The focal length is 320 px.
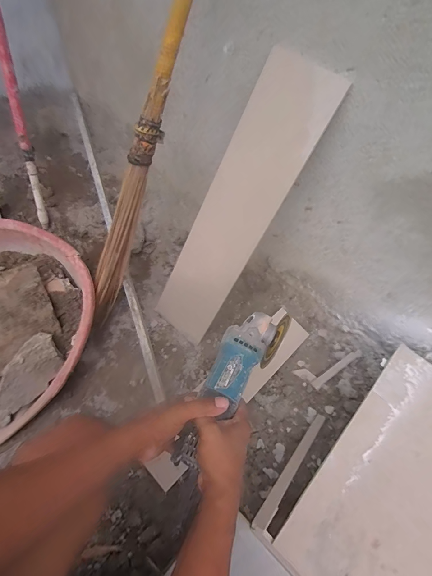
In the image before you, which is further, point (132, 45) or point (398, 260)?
point (132, 45)

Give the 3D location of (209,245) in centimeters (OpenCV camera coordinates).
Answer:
(-1.5, -8.9, 68.0)

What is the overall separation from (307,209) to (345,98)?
221 mm

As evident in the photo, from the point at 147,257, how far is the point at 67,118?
19.77 inches

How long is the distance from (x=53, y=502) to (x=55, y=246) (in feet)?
1.767

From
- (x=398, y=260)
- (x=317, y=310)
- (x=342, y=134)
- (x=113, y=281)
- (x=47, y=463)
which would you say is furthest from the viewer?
(x=317, y=310)

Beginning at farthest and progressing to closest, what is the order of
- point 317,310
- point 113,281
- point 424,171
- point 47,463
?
1. point 317,310
2. point 113,281
3. point 424,171
4. point 47,463

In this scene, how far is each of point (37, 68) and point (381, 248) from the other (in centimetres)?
99.9

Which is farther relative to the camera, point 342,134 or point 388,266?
point 388,266

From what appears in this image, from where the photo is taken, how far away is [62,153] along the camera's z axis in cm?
103.7

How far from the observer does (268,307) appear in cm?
84.5

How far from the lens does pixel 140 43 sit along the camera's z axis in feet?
2.469

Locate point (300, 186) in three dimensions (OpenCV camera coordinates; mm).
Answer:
(169, -203, 647)

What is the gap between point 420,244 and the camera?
0.546 m

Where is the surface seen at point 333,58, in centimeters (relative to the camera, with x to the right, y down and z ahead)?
(17.0, -33.4, 47.0)

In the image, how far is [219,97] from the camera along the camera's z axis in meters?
0.655

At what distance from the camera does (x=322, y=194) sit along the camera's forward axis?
0.625m

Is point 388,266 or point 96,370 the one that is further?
point 96,370

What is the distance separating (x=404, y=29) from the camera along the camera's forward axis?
40.1 cm

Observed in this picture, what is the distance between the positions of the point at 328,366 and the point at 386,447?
238 mm

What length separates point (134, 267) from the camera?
3.015 ft

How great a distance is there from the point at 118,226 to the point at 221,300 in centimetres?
26.3

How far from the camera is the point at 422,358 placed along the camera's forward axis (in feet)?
2.014
